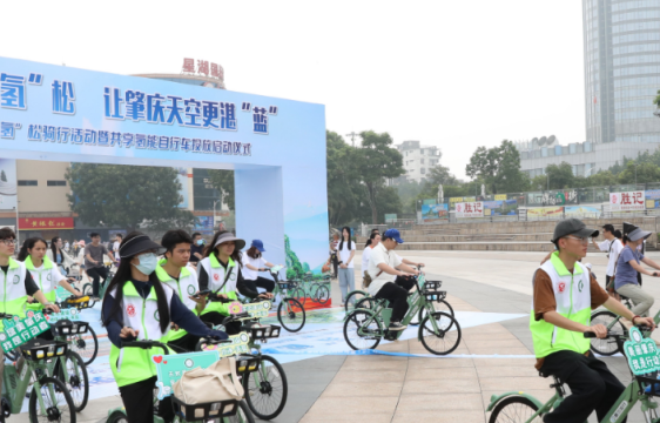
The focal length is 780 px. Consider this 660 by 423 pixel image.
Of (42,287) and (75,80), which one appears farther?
(75,80)

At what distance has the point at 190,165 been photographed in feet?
54.9

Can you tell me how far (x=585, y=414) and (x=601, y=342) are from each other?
561cm

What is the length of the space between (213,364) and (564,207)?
4102 centimetres

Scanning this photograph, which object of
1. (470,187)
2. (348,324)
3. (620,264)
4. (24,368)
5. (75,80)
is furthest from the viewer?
(470,187)

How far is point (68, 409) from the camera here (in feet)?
20.6

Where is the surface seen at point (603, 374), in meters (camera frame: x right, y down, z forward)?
(1.57, 0.94, 4.31)

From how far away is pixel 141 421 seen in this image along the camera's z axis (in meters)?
4.54

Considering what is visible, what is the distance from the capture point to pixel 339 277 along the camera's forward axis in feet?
54.5

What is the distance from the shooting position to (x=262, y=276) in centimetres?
1259

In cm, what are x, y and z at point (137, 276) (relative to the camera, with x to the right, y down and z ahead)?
(-110, 39, 478)

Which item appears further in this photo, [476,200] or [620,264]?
[476,200]

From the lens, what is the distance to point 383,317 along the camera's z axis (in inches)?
408

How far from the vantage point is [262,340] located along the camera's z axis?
6.73m

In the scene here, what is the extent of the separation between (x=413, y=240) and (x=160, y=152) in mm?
34150

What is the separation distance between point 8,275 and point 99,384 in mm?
2521

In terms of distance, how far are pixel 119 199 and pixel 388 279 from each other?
45.0 meters

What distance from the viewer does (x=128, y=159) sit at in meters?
15.3

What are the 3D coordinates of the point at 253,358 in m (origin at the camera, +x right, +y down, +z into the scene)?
(-0.63, 1.23, 6.63)

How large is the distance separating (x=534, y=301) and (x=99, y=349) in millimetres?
8803

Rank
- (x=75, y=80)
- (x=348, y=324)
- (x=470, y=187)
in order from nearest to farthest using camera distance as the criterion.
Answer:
(x=348, y=324) → (x=75, y=80) → (x=470, y=187)

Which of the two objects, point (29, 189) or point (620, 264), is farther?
point (29, 189)
